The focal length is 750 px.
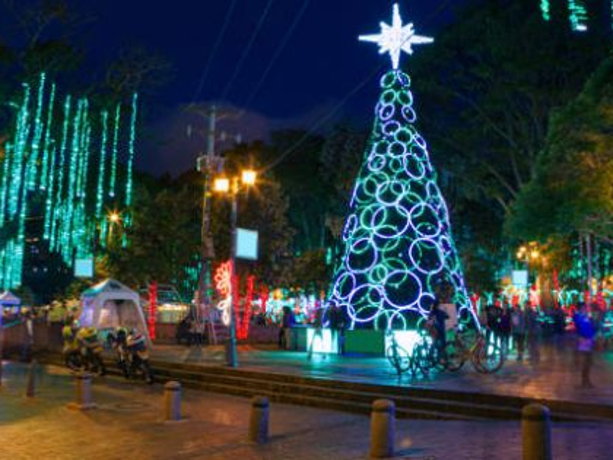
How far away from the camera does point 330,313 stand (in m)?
21.7

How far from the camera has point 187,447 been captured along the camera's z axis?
30.2 ft

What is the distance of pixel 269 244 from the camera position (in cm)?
3936

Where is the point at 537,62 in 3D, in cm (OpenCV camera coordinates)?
(1000, -727, 3306)

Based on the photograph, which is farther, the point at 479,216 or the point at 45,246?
the point at 45,246

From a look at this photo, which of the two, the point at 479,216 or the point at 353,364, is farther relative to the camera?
the point at 479,216

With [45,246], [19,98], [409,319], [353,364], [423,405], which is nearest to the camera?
[423,405]

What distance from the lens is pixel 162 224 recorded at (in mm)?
34468

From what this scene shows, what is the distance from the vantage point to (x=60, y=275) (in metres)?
51.0

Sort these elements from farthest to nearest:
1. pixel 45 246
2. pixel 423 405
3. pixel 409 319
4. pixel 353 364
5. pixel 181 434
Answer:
pixel 45 246 > pixel 409 319 > pixel 353 364 > pixel 423 405 > pixel 181 434

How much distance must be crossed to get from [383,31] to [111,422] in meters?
15.6

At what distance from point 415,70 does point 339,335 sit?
762 inches

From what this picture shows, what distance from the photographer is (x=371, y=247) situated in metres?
21.8

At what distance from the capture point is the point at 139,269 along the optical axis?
34.1 metres

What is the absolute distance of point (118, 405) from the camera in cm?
1318

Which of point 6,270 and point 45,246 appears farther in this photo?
point 45,246

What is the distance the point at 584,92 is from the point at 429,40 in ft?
19.0

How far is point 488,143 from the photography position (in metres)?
36.7

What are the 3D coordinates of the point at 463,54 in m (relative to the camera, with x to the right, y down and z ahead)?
(7.55, -8.45, 36.66)

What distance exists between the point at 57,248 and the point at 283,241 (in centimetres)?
1550

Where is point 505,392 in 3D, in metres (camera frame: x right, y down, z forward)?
(3.25, 2.65, 12.46)

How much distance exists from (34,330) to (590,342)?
63.1ft

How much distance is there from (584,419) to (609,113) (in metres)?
14.8
